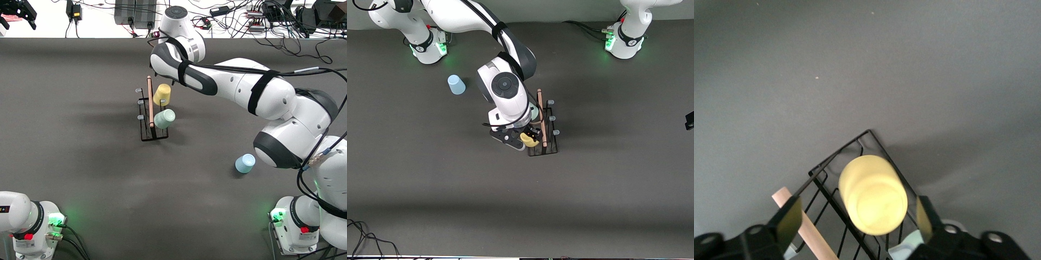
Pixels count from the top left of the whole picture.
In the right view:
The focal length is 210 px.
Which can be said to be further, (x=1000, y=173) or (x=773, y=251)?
(x=1000, y=173)

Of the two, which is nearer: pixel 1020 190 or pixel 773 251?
pixel 773 251

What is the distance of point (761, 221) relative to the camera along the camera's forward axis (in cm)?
40.0

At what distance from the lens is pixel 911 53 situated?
1.036ft

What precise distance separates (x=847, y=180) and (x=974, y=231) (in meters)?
0.26

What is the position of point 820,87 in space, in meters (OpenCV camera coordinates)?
(-0.079, -0.071, 0.343)

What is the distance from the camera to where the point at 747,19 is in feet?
1.11

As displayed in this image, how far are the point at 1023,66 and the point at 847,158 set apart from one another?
299 millimetres

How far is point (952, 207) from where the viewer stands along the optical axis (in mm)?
348

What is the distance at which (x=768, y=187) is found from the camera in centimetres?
38.5

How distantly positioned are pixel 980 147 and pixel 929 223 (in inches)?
9.99

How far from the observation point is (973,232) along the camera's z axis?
0.35m

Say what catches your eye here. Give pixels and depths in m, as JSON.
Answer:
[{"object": "upturned yellow plastic cup", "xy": [873, 195], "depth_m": 0.195}]

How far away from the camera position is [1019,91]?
306 millimetres

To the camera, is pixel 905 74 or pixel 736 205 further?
pixel 736 205

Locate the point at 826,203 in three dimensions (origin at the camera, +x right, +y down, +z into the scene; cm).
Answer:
(-7.5, 12.8, 36.7)

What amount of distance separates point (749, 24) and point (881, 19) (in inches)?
8.48

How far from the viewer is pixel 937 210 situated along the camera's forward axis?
1.156ft
